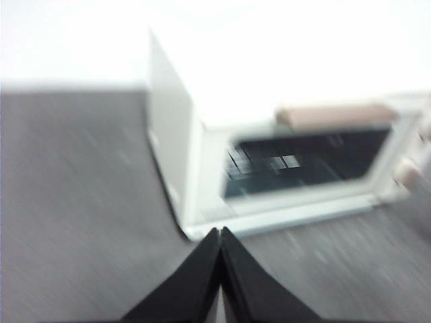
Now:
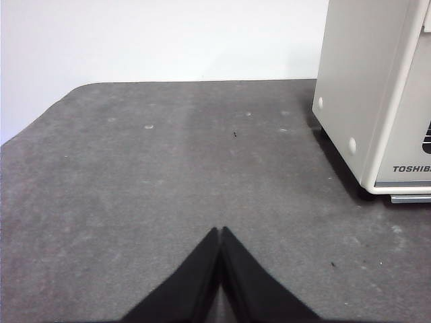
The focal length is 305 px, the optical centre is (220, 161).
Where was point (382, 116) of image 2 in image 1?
[186, 181]
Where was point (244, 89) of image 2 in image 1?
[89, 103]
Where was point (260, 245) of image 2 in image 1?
[88, 306]
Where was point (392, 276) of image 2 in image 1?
hidden
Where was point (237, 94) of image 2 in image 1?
[80, 111]
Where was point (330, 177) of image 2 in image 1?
[163, 214]
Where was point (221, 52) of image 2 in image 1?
[59, 62]
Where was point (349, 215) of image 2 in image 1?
[173, 254]
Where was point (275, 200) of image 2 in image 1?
[108, 249]
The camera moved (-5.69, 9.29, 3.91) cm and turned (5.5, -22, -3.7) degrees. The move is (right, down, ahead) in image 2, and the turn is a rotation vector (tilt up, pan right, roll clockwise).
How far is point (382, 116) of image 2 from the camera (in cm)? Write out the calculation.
In image 1: (186, 181)
Lens distortion: small
Corrected for the turn = (186, 181) rotated by (-5.5, 22, 3.7) degrees = (303, 214)
Disparity in y = 214 − 116 = 98 px
Pixels from centre = 214 − 161 = 53 px
Depth = (focal length × move down − pixels from centre × move ahead) ÷ disparity = (305 × 9.29 − 53 × 3.91) ÷ 98 = (2833.45 − 207.23) ÷ 98 = 2626.22 ÷ 98 = 26.8 cm
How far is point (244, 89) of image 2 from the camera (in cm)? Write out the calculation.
In image 1: (89, 103)
Lens distortion: small
Corrected for the turn = (89, 103) rotated by (-5.5, 22, 3.7) degrees = (217, 133)
Disparity in y = 133 − 89 = 44 px
Pixels from centre = 133 − 161 = -28 px
Depth = (focal length × move down − pixels from centre × move ahead) ÷ disparity = (305 × 9.29 − (-28) × 3.91) ÷ 44 = (2833.45 − (-109.48)) ÷ 44 = 2942.93 ÷ 44 = 66.9 cm
